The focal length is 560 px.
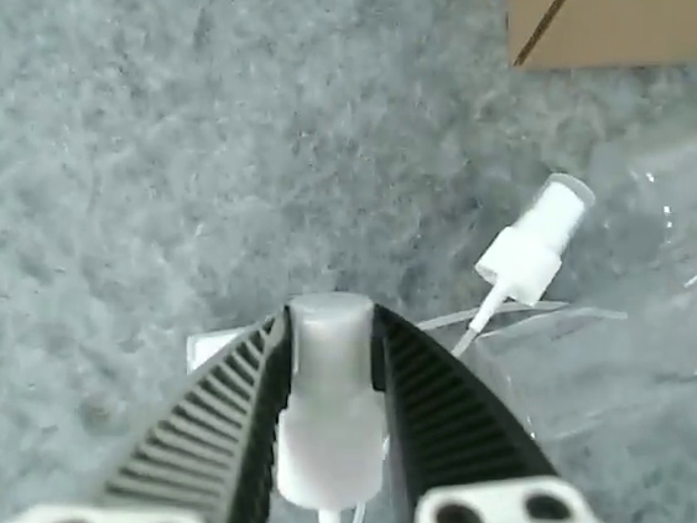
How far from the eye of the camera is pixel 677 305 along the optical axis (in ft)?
0.578

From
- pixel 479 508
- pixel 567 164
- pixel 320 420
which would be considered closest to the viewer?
pixel 479 508

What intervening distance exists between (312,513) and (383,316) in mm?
83

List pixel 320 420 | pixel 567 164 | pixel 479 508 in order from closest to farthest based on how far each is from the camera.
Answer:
pixel 479 508 < pixel 320 420 < pixel 567 164

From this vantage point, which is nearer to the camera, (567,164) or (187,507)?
(187,507)

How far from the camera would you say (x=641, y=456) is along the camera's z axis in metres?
0.171

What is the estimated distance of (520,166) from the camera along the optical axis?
0.183 metres

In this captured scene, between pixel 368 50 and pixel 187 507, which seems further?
pixel 368 50

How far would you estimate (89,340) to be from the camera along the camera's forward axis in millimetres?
185

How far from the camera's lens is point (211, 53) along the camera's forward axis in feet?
0.631

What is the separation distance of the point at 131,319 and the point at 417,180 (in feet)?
0.340

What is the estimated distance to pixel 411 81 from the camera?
187 mm

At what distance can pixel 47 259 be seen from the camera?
0.189 metres

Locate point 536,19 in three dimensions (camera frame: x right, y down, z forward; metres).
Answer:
(0.053, -0.068, 0.157)

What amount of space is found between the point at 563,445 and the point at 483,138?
10.2 centimetres

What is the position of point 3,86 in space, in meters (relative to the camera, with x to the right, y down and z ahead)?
(-0.119, -0.060, 0.197)

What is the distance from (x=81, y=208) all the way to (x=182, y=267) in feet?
0.131

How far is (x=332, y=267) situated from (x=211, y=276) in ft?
0.130

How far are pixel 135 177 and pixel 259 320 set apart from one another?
0.207ft

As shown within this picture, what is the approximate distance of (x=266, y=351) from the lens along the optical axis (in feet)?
0.385

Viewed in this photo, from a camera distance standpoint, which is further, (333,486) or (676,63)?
(676,63)

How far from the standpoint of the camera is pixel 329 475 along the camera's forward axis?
0.132 metres

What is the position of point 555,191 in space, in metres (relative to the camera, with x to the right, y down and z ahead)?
(0.064, -0.022, 0.172)
